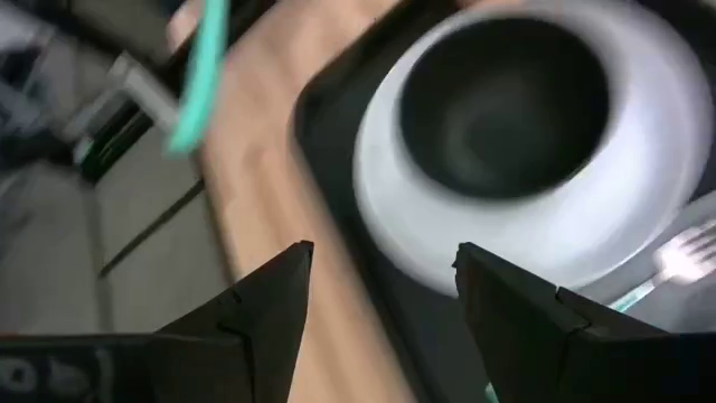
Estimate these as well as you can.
In which direction and by how much should the end effector translate sideways to align with the fork at 682,256 (mm)?
209 to the right
Along the direction of approach, how far does the fork at 682,256 lie ahead of the tips (mm)? Just the number.
117
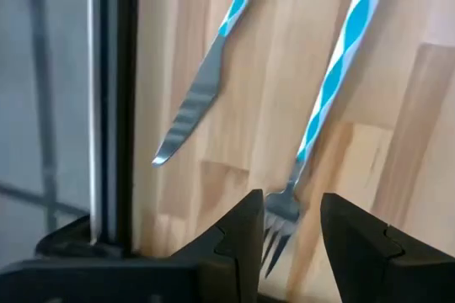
In which direction and by how much should the end effector translate sideways to align with the black frame rail at 106,126 (mm)?
132 to the left
Along the direction of approach, how far does the black frame rail at 106,126 lie ahead of the tips (mm)? Just the number.
102
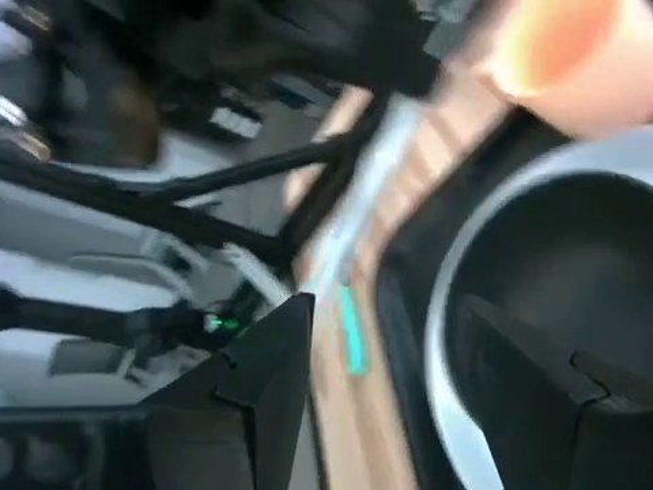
In which direction and by how much should the end effector translate sideways to align with the bowl at 587,294 (mm)?
132 to the right
Along the direction of approach, how far does the bowl at 587,294 lie ahead of the tips (mm)? Just the number.
143
